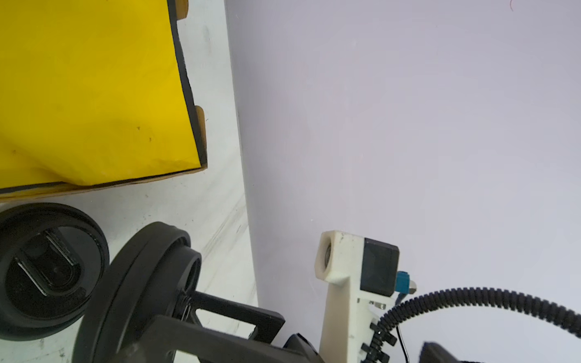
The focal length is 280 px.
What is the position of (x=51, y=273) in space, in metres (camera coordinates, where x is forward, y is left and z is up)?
(0.179, 0.160, -0.058)

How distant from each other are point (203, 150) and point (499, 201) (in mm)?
412

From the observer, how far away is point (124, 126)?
226mm

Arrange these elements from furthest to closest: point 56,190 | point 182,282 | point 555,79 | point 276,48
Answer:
point 276,48 > point 555,79 > point 56,190 > point 182,282

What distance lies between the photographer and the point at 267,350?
5.04 inches

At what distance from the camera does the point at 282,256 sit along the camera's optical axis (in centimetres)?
54.3

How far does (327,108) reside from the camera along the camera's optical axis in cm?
47.5

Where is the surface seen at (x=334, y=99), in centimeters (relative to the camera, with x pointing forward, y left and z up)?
(47.0, -7.2, 12.5)

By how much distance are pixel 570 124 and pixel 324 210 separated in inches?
13.65

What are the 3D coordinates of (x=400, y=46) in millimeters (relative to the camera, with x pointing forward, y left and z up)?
(426, -162, 184)

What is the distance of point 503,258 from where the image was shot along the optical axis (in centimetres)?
41.1

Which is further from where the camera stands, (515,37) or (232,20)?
(232,20)

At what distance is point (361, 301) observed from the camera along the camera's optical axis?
166 millimetres

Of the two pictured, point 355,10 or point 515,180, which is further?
point 355,10

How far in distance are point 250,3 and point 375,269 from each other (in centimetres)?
48.9

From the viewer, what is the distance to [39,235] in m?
0.18

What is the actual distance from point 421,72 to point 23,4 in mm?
433

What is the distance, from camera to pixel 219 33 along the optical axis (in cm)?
42.7

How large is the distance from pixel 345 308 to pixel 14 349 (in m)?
0.22

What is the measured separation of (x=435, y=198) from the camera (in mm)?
434

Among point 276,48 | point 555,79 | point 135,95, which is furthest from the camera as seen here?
point 276,48

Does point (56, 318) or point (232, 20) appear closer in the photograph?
point (56, 318)

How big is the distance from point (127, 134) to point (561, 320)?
299 millimetres
